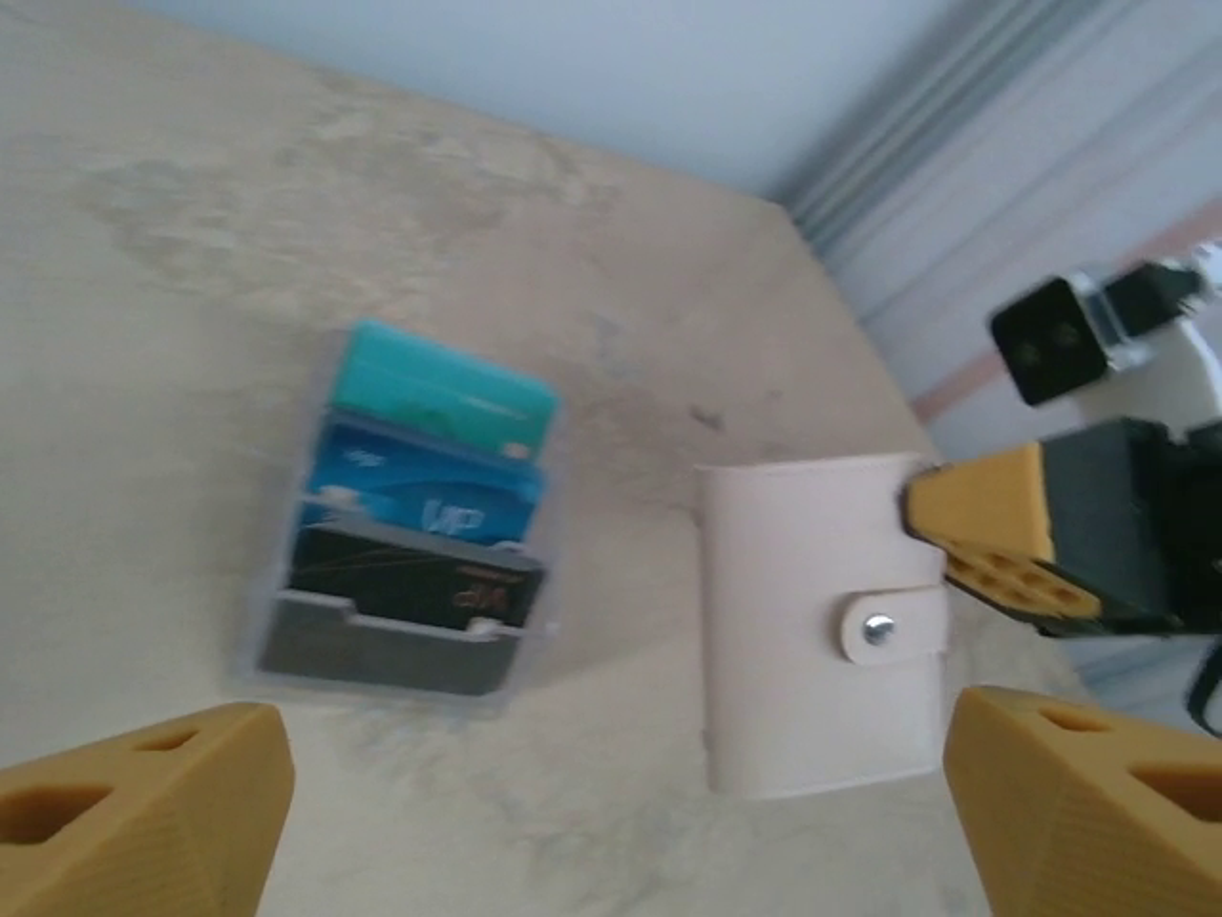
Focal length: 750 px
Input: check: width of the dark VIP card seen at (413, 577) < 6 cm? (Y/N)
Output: Y.
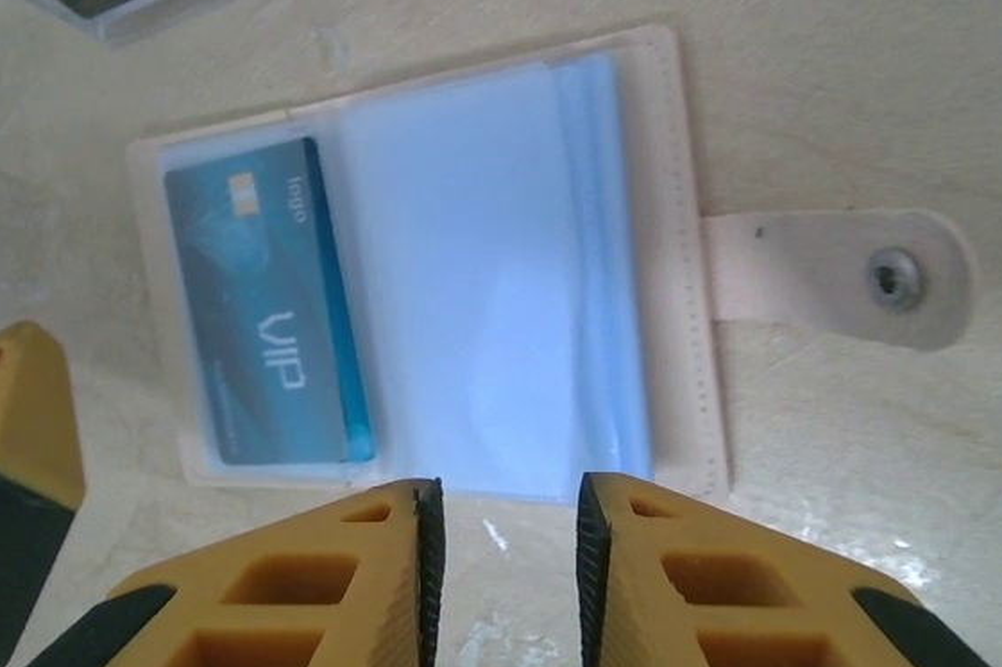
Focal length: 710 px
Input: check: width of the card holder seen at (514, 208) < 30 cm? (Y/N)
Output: Y.
